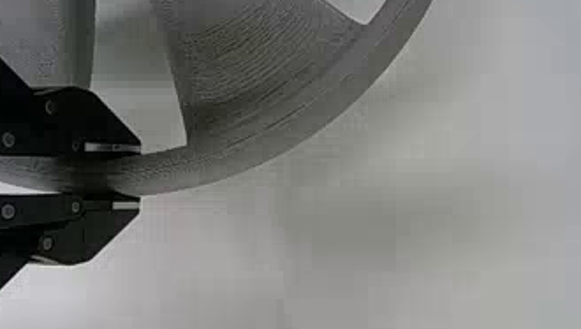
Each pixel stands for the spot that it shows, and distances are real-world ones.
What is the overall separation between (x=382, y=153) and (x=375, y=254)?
0.073m

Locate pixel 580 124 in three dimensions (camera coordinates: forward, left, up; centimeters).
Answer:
(30.4, -23.4, 3.3)

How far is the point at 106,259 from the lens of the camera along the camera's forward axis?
0.793ft

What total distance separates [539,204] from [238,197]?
23.8 centimetres

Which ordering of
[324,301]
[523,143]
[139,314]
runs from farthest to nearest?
[523,143]
[324,301]
[139,314]

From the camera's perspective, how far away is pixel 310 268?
0.265 m

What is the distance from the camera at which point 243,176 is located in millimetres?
256

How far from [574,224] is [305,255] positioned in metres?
0.227

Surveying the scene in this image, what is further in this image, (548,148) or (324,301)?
(548,148)

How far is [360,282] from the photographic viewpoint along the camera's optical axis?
0.272m

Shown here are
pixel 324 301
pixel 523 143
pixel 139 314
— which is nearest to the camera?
pixel 139 314

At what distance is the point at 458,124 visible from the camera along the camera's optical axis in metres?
0.284

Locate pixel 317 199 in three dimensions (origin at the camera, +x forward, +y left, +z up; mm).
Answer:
(265, -19, -25)

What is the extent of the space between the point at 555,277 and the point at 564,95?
0.147 metres

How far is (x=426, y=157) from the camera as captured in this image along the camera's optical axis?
0.279 m

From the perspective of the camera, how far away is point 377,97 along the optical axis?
0.893 feet

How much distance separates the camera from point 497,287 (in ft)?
0.965

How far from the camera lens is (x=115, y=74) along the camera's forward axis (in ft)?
0.809

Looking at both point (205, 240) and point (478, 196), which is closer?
point (205, 240)

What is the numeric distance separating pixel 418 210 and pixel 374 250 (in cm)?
4.5

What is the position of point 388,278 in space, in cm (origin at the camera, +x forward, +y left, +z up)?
(27.6, -7.2, -8.4)

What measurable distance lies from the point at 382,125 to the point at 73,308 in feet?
0.787
